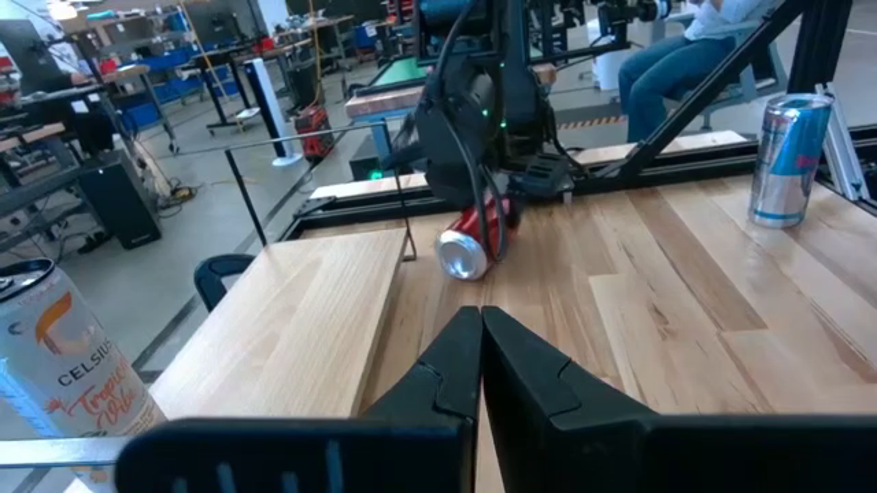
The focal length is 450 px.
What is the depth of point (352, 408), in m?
0.331
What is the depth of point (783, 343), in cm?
36.0
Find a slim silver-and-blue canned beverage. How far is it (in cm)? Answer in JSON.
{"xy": [799, 111], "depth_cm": 43.0}
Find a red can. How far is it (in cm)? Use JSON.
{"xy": [461, 251], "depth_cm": 49.5}
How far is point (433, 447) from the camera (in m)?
0.035
